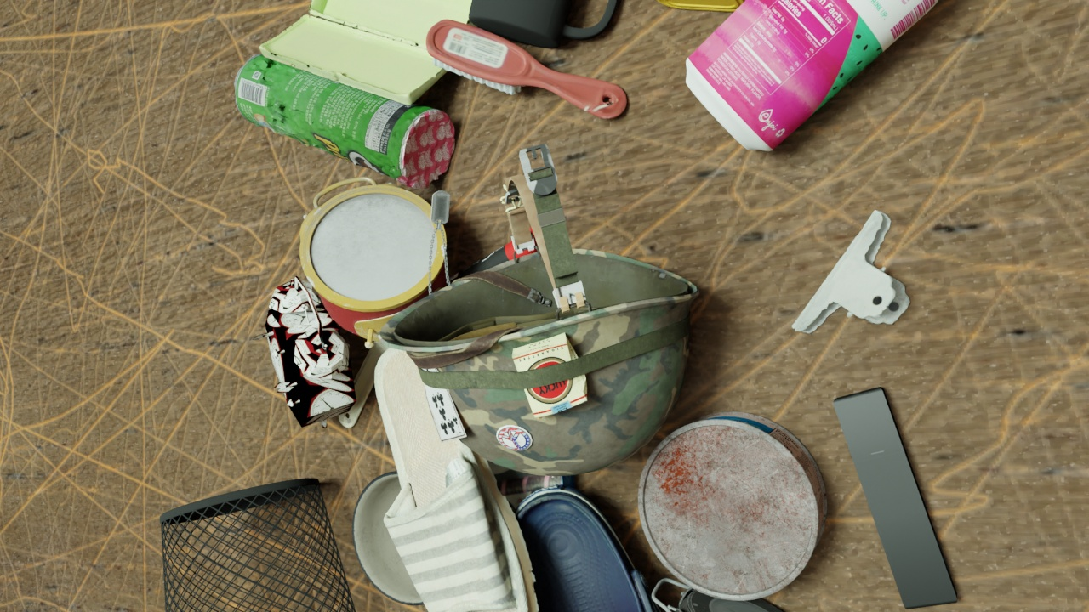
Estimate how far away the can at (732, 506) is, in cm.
57.8
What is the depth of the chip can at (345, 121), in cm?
72.7
